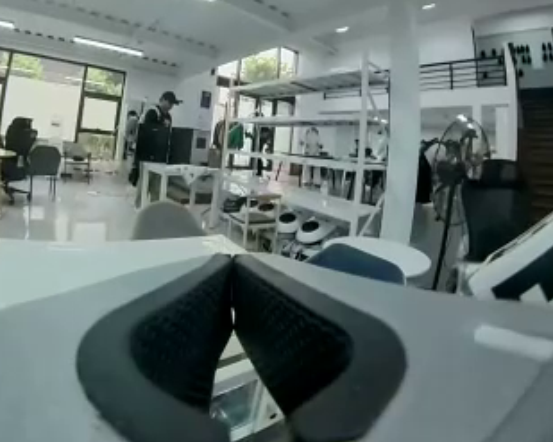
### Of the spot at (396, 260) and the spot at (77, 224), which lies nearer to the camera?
the spot at (396, 260)

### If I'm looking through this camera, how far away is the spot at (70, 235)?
2.48 meters

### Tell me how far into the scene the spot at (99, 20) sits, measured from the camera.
2.68 meters

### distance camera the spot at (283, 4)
2.60 meters

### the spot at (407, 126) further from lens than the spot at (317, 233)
no

